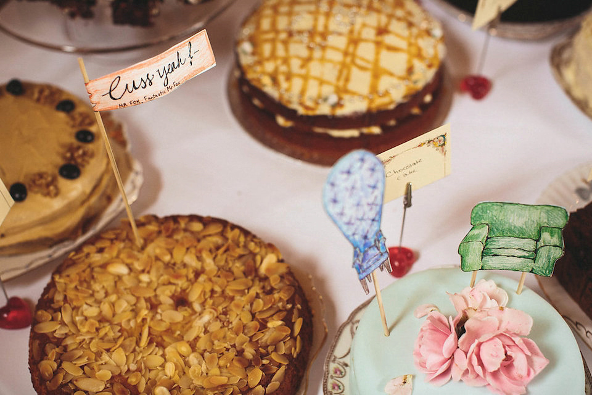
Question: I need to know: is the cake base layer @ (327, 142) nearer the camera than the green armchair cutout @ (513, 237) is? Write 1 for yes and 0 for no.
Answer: 0

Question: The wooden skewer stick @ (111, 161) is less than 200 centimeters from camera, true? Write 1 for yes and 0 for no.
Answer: 1

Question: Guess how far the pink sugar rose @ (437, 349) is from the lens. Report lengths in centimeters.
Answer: 67 centimeters, roughly.

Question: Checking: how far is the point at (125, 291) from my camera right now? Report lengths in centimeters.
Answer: Roughly 79 centimeters from the viewpoint.

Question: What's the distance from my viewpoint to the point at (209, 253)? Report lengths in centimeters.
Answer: Roughly 81 centimeters.

